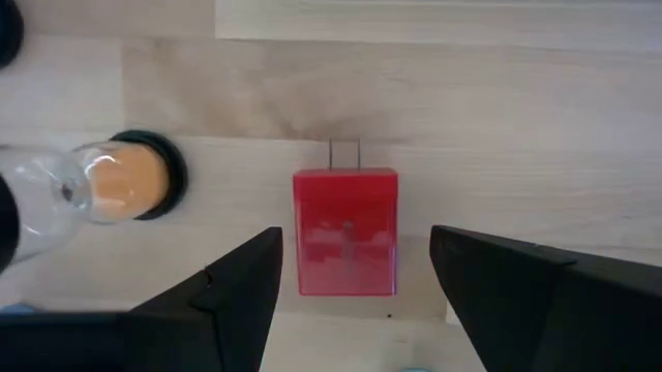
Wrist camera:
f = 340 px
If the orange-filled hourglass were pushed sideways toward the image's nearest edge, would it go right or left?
left

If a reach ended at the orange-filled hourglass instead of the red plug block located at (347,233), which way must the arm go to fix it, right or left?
right

